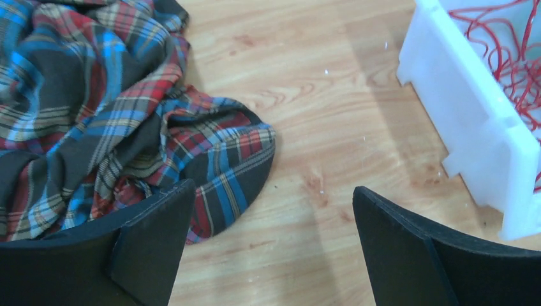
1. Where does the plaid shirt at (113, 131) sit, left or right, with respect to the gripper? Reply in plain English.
The plaid shirt is positioned to the gripper's left.
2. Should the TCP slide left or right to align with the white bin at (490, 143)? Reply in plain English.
The white bin is positioned to the gripper's right.
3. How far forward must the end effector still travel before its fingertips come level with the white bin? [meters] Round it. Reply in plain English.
Measured along the approach axis, the fingertips are short of the white bin by 0.03 m.
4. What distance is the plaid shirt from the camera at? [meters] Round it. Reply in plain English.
The plaid shirt has a depth from the camera of 0.19 m.
